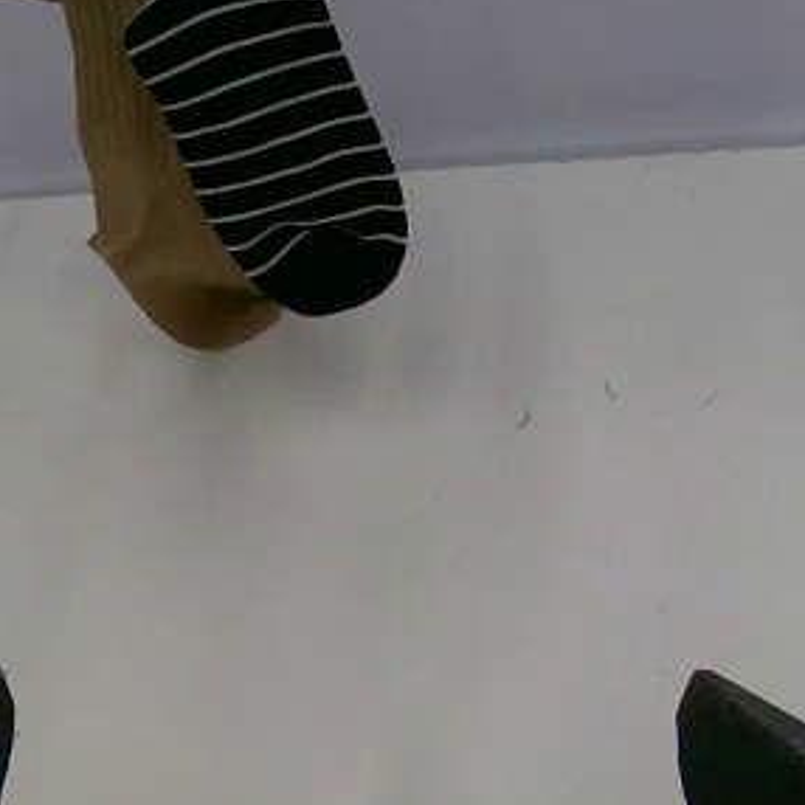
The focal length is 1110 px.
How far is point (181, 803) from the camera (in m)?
0.408
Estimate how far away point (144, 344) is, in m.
0.567
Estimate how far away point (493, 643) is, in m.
0.432
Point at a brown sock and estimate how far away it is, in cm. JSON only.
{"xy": [153, 237], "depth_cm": 45.4}
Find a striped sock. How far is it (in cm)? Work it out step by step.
Position in the image: (235, 49)
Endpoints: (172, 134), (350, 72)
Apparent size = √((350 - 172)² + (134 - 72)²) = 188 px
Actual size ≈ 6.4 cm
Distance = focal length × actual size / apparent size = 1110 × 6.4 / 188 = 37.8 cm
